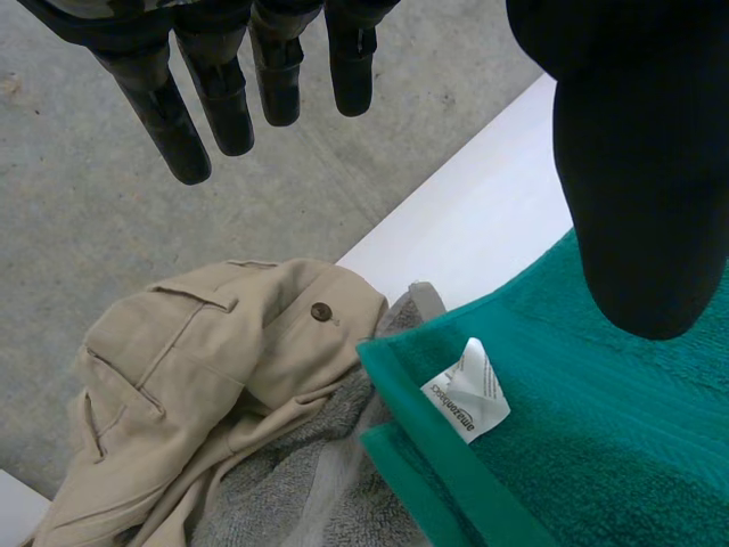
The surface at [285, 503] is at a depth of 26.3 centimetres.
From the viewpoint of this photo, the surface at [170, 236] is 57.9 centimetres away.
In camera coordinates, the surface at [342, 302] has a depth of 34.1 centimetres.
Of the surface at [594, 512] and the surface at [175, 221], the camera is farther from the surface at [175, 221].
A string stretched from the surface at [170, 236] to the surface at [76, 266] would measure 11.3 centimetres.
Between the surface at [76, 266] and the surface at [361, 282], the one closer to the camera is the surface at [361, 282].
